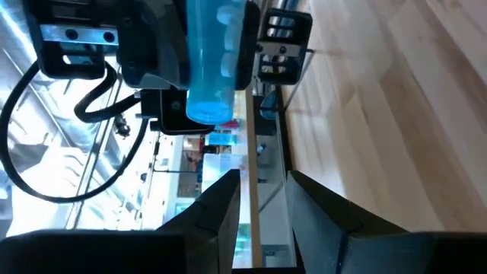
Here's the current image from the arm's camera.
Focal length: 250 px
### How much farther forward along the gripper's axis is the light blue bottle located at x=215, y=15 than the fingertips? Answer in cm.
0.7

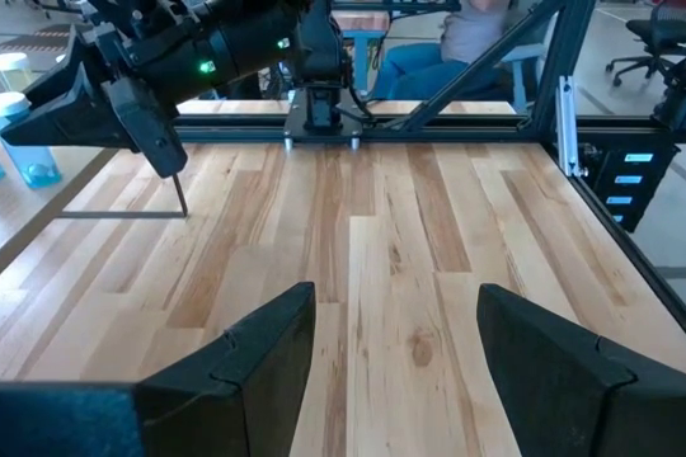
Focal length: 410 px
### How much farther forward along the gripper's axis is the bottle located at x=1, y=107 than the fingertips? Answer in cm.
17.8

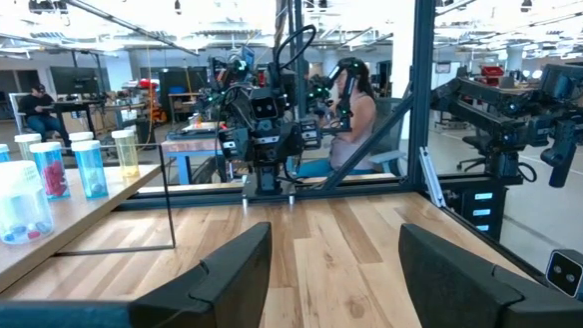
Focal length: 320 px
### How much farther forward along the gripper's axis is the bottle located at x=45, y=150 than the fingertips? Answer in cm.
24.3

